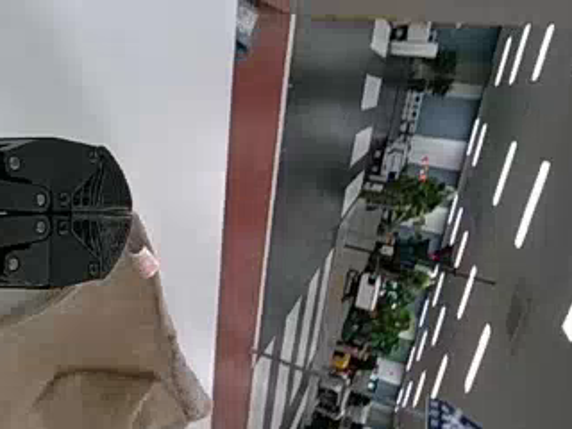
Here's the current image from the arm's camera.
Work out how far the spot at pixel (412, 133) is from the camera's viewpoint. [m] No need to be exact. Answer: ~13.6 m
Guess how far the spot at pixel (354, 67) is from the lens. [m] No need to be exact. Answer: ~5.2 m
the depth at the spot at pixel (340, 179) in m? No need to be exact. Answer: ~6.0 m
